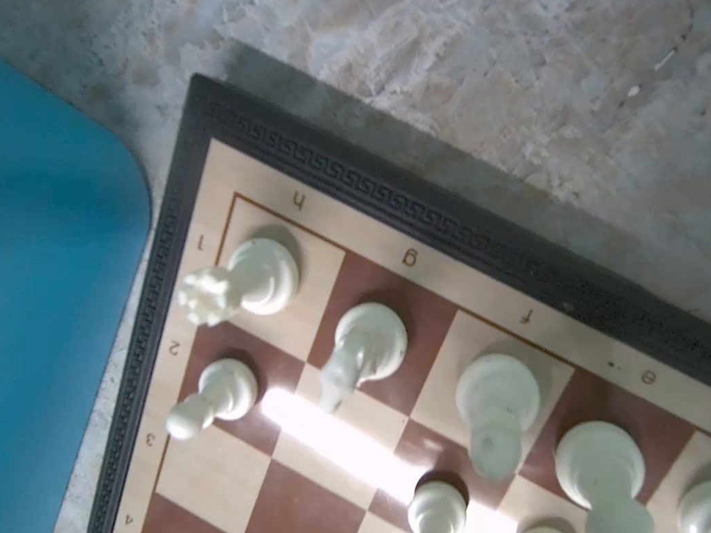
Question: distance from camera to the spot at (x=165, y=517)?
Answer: 15.0 centimeters

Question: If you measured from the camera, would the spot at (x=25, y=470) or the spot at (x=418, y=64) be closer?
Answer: the spot at (x=418, y=64)

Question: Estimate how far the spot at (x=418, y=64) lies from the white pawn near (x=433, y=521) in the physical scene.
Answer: 11.0 centimeters

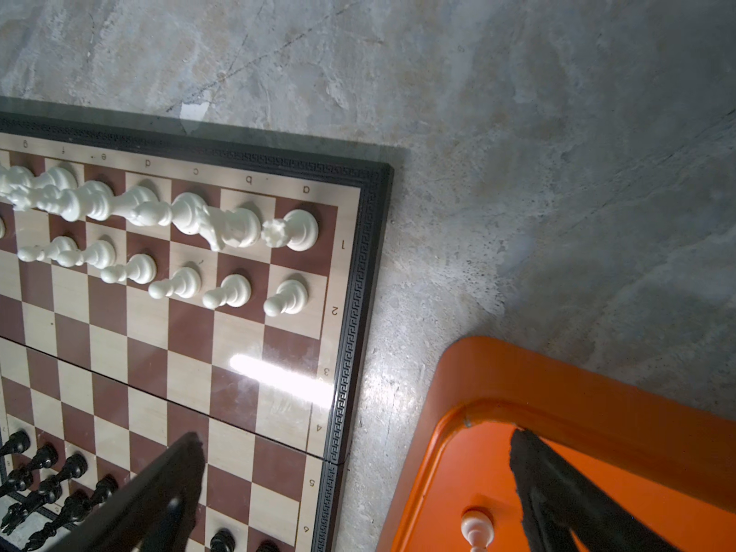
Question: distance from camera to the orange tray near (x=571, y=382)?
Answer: 12.6 centimeters

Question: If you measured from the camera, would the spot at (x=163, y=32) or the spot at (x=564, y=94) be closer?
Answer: the spot at (x=564, y=94)

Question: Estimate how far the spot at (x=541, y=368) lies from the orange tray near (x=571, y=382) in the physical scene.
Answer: 1.1 centimeters

